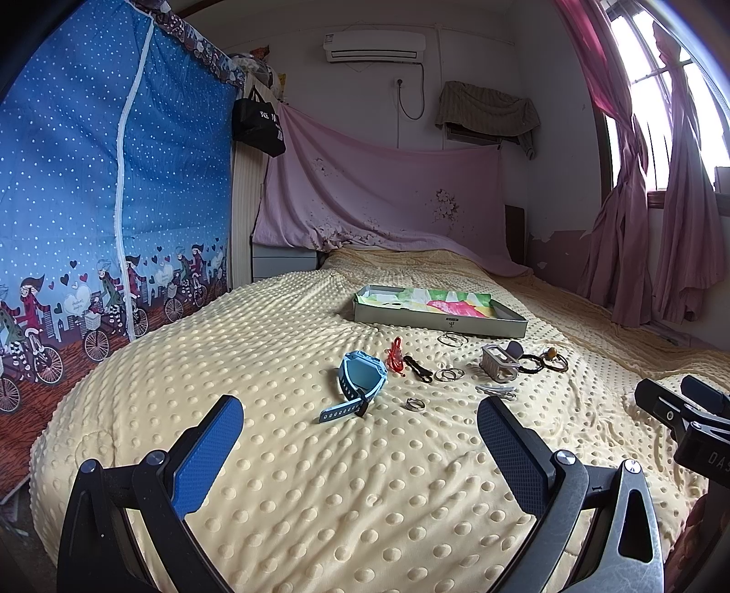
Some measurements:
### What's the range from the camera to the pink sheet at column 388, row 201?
182.8 cm

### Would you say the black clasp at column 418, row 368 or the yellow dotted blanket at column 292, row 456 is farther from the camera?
The black clasp

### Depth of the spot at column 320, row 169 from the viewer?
176.2 cm

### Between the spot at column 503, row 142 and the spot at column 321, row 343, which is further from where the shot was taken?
The spot at column 503, row 142

